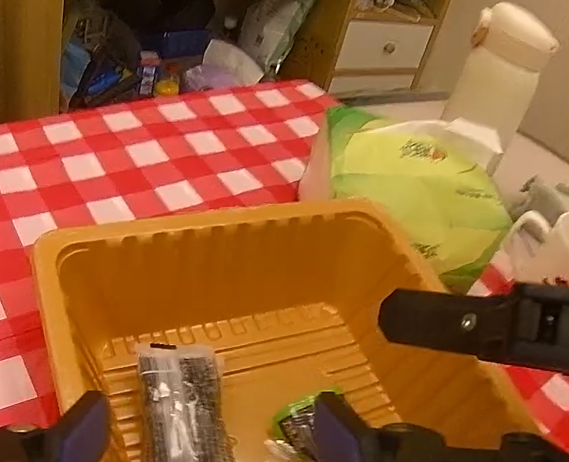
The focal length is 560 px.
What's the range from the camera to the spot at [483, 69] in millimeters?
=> 436
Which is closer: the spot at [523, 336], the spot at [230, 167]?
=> spot at [523, 336]
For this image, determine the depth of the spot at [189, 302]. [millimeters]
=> 315
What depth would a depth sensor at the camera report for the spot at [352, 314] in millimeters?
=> 354
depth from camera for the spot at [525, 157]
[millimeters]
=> 646
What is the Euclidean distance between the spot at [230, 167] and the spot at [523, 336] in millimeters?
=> 343
